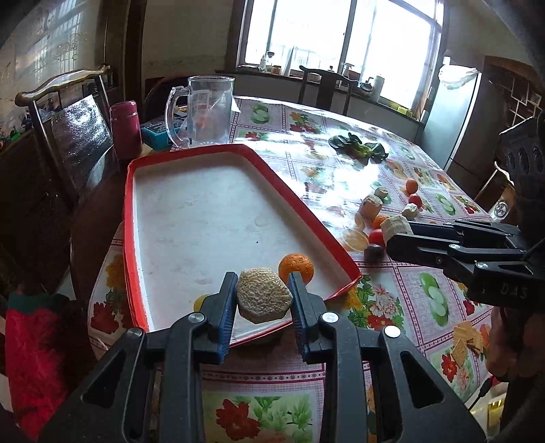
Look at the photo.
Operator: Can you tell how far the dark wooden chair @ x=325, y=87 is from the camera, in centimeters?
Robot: About 128.3 centimeters.
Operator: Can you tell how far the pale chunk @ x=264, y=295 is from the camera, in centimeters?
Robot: About 9.9 centimeters.
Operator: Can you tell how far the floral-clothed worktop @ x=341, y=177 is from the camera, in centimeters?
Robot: About 38.6 centimeters.
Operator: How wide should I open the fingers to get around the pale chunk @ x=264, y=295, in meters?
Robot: About 0.026 meters.
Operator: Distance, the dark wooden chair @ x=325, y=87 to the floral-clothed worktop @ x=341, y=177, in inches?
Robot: About 52.5 inches.
